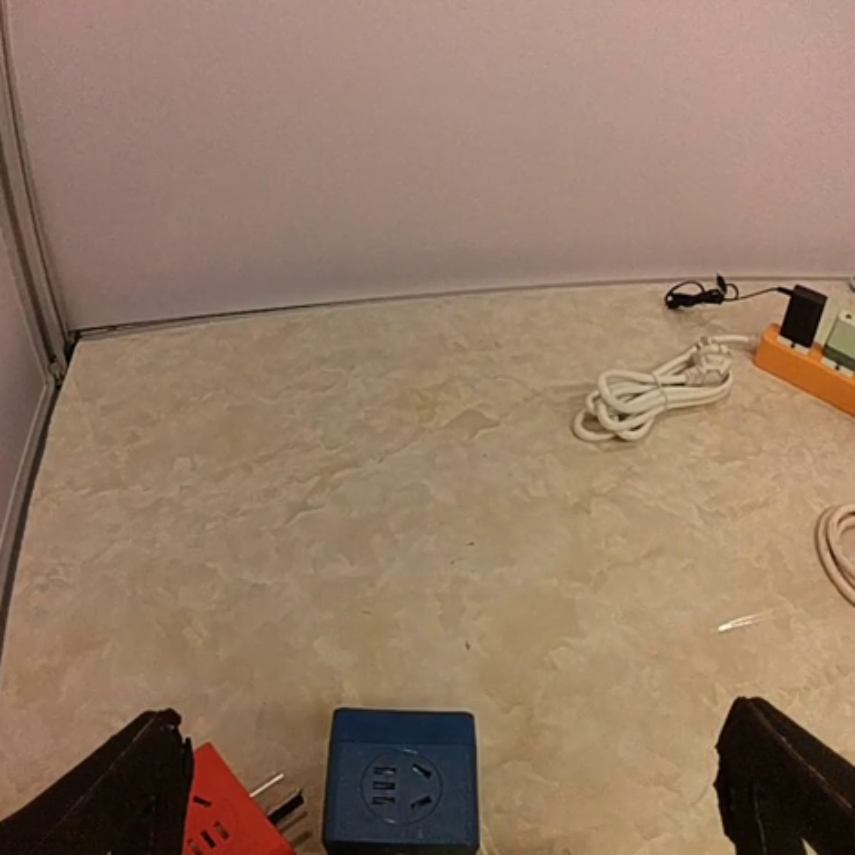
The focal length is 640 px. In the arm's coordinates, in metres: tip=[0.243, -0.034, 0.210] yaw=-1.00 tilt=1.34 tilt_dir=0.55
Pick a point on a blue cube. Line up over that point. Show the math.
Blue cube: pixel (402, 766)
Where the gripper would land: below the image
Error right in the image ≈ -0.006 m
Error up in the image ≈ 0.051 m
Image right, in the arm's axes = (cos(yaw), sin(yaw)) = (cos(-1.00), sin(-1.00)) = (0.540, -0.841)
Image up, in the arm's axes = (-sin(yaw), cos(yaw)) = (0.841, 0.540)
Move = error right × image right + error up × image up = -0.006 × (0.540, -0.841) + 0.051 × (0.841, 0.540) = (0.040, 0.033) m
New position = tip + move = (0.243, -0.034) + (0.040, 0.033) = (0.283, -0.001) m
Distance to move = √(0.040² + 0.033²) = 0.052 m
Already lined up (within 0.02 m)? 0.052 ≥ 0.02, so no
